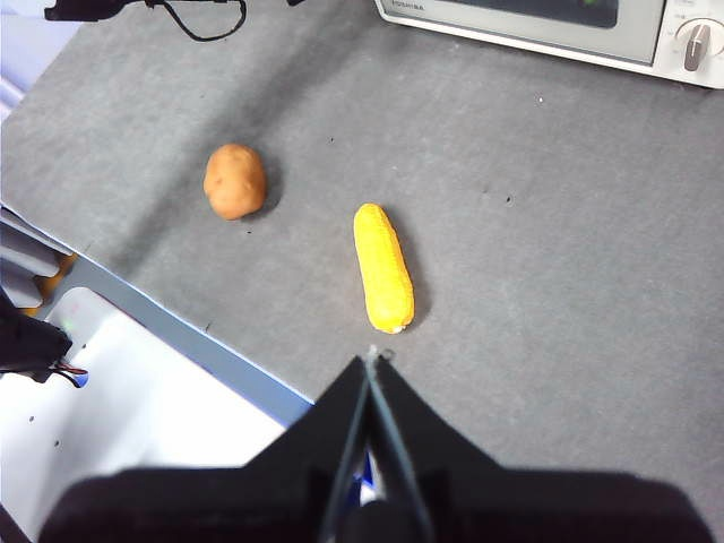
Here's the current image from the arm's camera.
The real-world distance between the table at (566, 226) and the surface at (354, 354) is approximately 8.9 in.
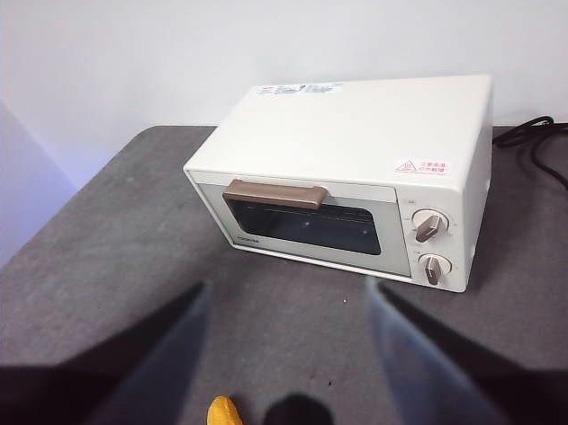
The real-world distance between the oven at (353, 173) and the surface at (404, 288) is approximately 8.2 in.
